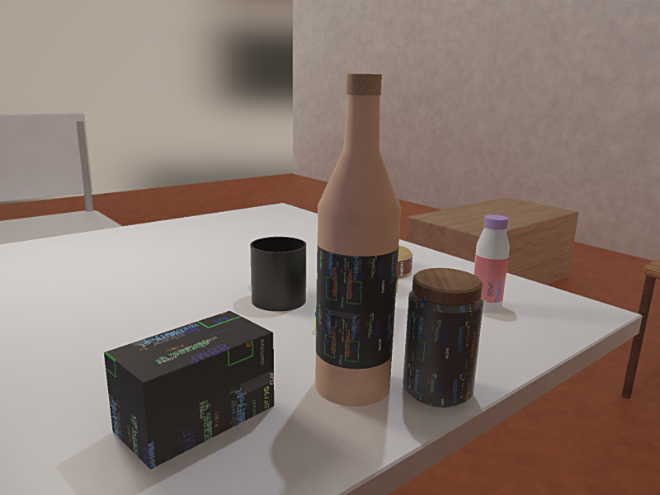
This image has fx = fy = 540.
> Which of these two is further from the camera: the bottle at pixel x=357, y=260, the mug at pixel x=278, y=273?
the mug
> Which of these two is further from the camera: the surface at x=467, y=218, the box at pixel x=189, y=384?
the surface at x=467, y=218
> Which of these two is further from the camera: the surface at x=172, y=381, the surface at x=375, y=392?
the surface at x=375, y=392
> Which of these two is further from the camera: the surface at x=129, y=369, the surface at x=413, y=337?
the surface at x=413, y=337
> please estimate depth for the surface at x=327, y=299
19.4 inches
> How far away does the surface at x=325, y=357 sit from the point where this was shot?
20.1 inches
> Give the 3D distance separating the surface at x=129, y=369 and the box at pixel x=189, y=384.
1.9 inches
